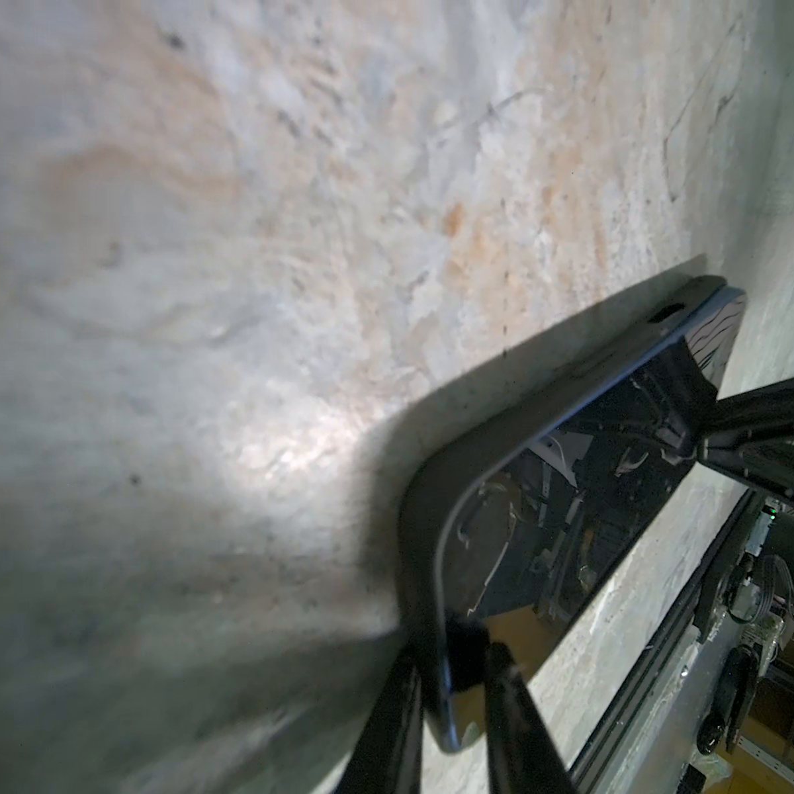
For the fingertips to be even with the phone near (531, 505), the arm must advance 1.2 cm.
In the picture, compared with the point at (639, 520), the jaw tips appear lower.
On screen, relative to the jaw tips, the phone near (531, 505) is higher.
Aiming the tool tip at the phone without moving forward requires 1.8 cm right and 3.0 cm up.
